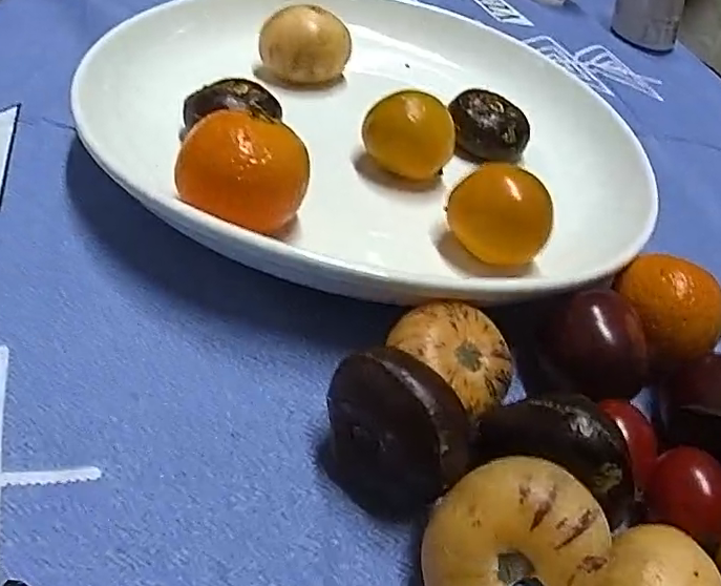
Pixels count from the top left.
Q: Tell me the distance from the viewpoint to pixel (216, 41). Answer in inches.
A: 12.8 inches
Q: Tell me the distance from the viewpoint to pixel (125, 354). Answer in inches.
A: 7.5 inches
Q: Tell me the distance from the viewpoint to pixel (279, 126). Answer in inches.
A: 8.5 inches
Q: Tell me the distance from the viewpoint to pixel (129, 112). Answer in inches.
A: 10.3 inches
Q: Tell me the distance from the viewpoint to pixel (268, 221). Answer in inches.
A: 8.3 inches
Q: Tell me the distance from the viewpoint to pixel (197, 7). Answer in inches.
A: 12.6 inches
